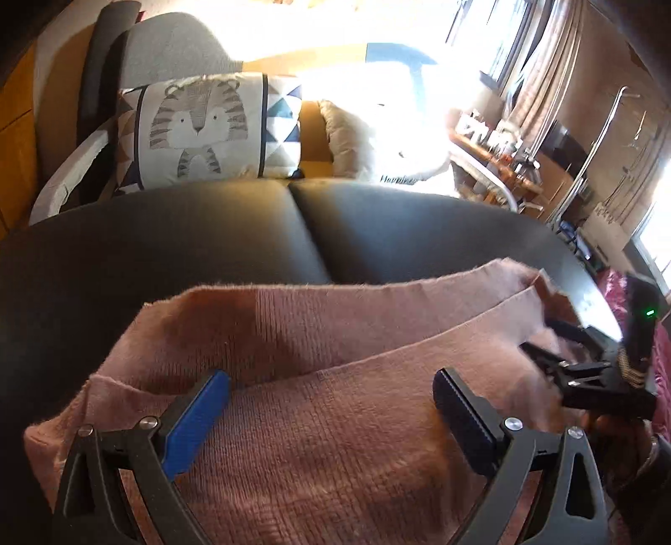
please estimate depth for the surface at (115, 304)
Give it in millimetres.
132 mm.
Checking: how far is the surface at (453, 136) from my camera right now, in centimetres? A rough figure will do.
56 cm.
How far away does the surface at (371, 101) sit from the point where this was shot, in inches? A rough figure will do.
24 in.
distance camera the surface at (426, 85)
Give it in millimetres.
541 mm.
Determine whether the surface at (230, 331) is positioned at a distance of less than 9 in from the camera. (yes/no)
Yes.
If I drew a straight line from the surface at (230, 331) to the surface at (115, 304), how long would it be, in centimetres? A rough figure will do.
10 cm.
